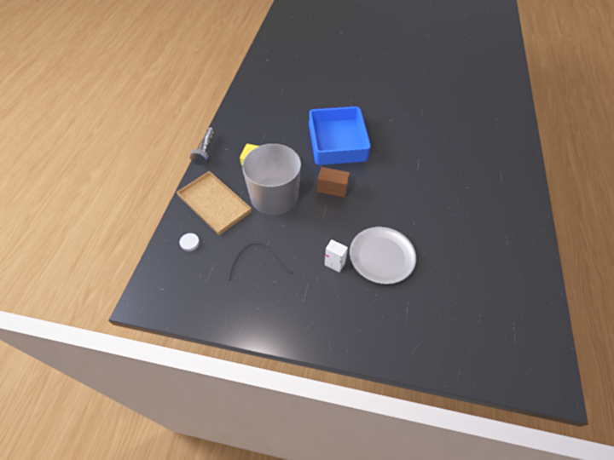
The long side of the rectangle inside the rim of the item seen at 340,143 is 16.4 cm.
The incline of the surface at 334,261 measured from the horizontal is 90°.
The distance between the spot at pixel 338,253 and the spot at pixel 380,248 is 14.2 cm.
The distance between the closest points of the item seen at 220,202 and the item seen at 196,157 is 3.4 cm.
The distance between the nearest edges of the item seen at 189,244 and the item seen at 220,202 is 4.3 cm.
